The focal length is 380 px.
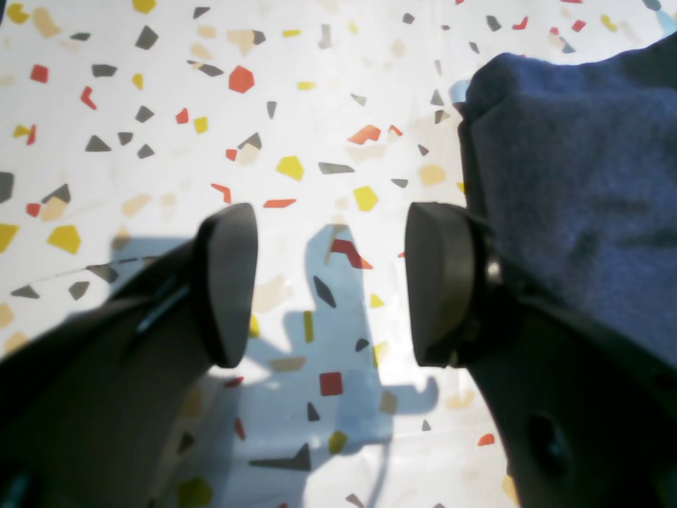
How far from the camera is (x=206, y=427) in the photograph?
14.9cm

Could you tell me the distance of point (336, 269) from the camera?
0.168m

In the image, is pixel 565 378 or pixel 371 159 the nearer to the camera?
pixel 565 378

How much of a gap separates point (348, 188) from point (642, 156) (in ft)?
0.406

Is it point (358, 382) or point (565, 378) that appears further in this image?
point (358, 382)

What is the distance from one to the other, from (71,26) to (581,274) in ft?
0.821

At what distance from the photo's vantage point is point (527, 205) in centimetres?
15.6

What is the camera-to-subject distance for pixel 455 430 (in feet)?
0.520

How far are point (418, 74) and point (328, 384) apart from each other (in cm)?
15.5

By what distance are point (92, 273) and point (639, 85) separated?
276 mm

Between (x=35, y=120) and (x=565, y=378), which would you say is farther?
(x=35, y=120)

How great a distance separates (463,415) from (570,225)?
0.293 ft

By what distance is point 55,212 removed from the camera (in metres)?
0.161

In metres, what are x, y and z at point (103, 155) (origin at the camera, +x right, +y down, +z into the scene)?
(-0.103, -0.043, 0.168)

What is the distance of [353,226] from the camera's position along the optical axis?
173 mm

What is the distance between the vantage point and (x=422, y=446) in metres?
0.156

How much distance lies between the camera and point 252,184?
17.2 centimetres

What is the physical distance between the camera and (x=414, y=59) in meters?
0.195

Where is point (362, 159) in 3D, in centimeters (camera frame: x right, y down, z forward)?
(1.1, -4.4, 18.0)

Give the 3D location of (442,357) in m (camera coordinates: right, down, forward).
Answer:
(0.024, 0.024, 0.090)
